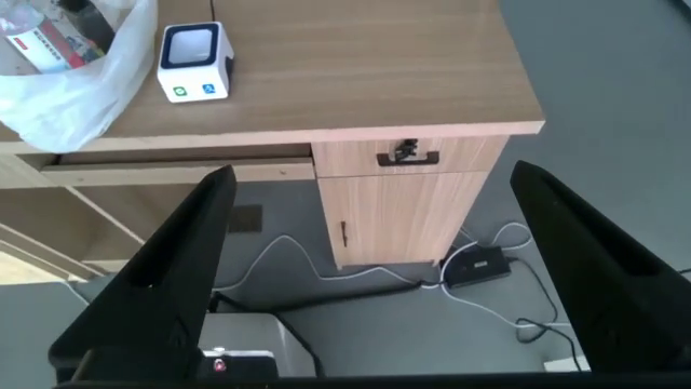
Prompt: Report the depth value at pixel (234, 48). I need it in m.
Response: 0.563 m

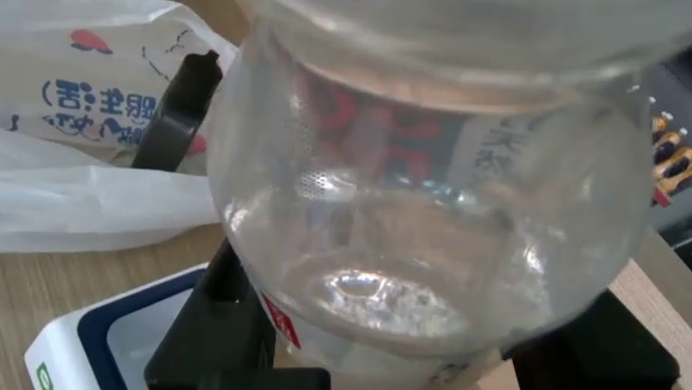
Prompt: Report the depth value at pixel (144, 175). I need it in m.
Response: 0.282 m

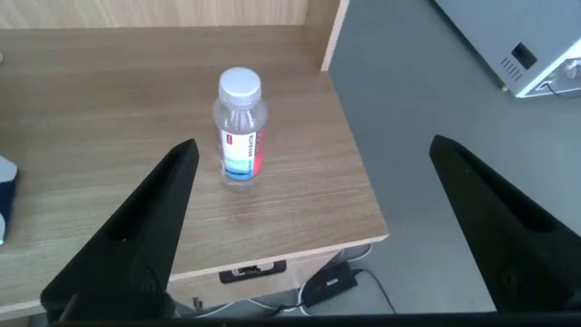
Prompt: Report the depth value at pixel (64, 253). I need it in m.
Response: 0.331 m

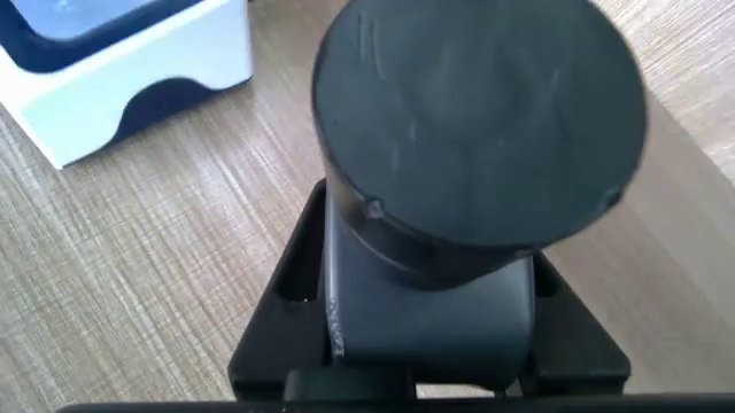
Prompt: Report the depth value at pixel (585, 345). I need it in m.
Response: 0.076 m

